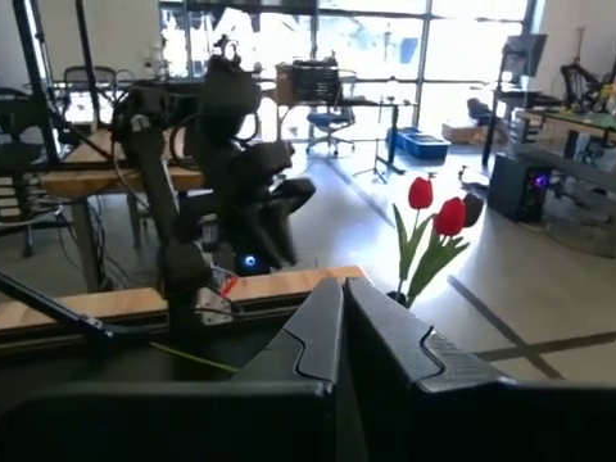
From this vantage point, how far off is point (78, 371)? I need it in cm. The depth is 66 centimetres.
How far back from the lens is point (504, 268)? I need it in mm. 2667 millimetres from the camera.
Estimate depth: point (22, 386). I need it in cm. About 62 centimetres from the camera.
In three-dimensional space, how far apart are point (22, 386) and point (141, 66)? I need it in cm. Around 399 centimetres, point to point.
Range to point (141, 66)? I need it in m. It's 3.98 metres away.
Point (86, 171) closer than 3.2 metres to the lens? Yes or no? Yes.
